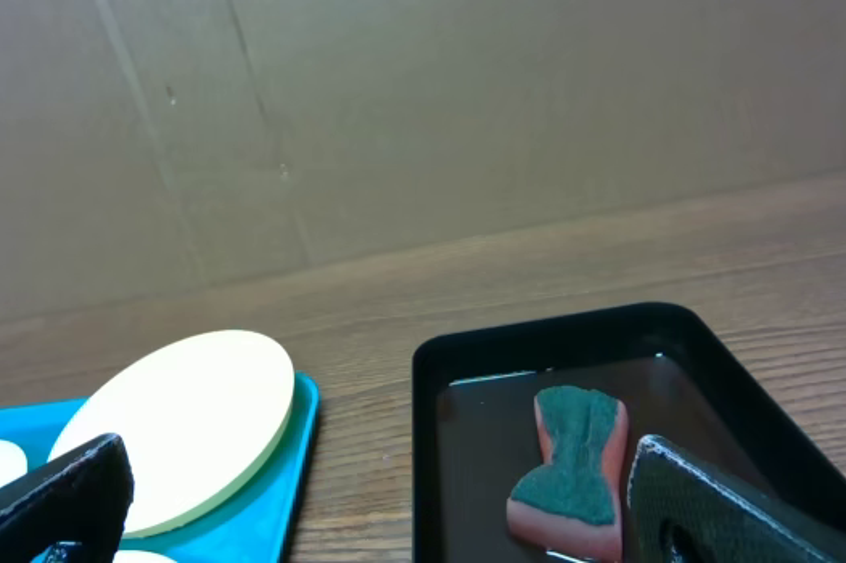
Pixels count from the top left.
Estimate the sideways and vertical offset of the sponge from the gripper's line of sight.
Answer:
Move the gripper 8.8 cm right and 13.2 cm down.
